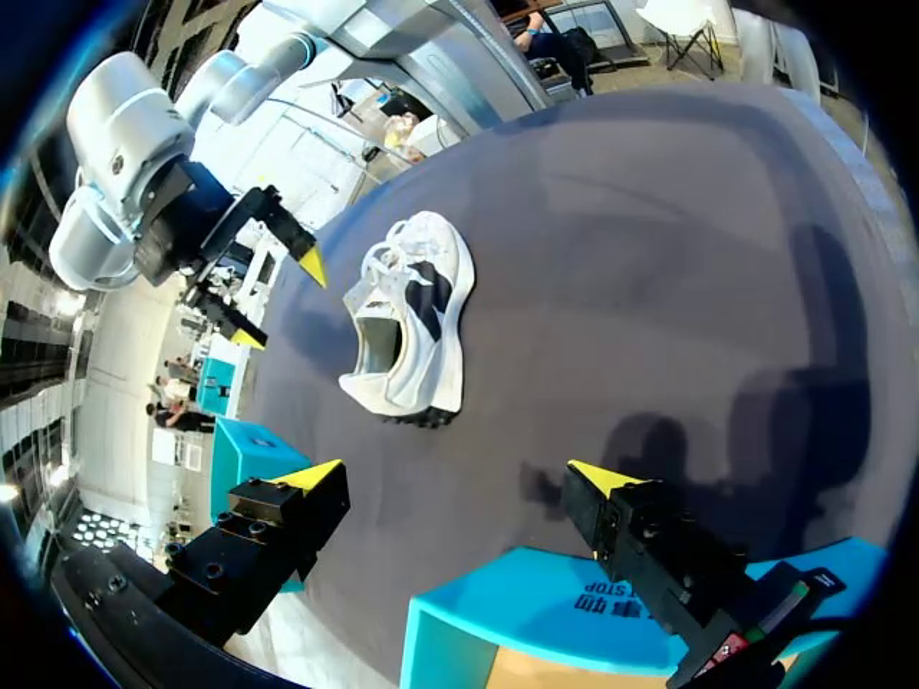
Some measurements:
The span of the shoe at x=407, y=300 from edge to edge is 12.3 cm.
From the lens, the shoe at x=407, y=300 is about 30.1 cm away.
